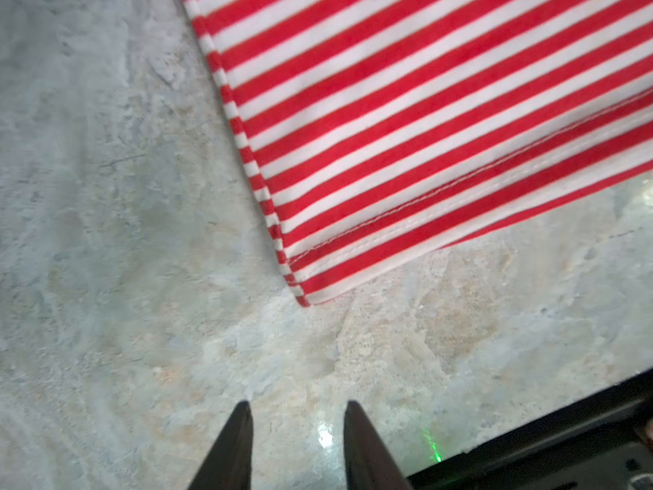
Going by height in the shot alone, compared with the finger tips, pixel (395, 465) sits lower.
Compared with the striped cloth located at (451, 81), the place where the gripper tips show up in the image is lower.
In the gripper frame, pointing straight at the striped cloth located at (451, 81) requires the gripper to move up.
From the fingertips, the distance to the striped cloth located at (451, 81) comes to 0.108 m.
